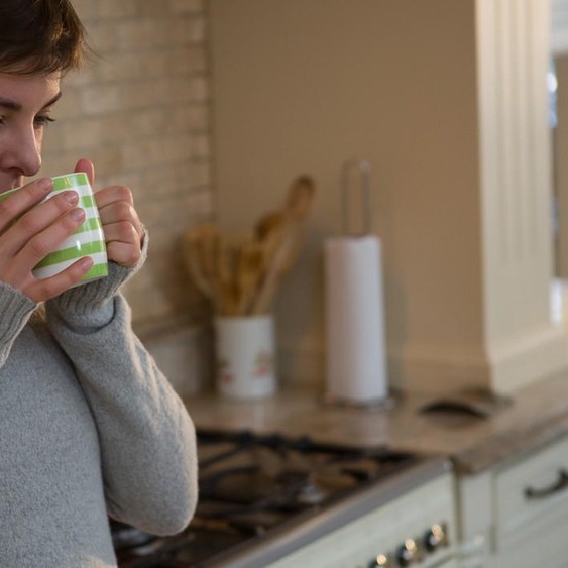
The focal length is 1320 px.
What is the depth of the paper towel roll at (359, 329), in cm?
246.3
